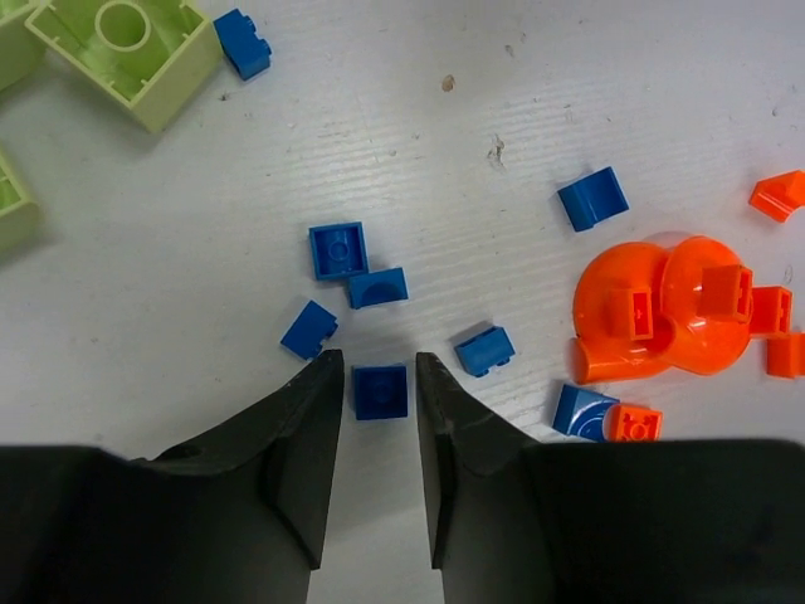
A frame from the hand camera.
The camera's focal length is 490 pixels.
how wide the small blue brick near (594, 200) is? That'd be about 1.9 centimetres.
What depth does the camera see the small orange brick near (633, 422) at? The small orange brick near (633, 422) sits about 16.9 centimetres away.
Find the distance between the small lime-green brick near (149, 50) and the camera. Its depth is about 12.6 centimetres.
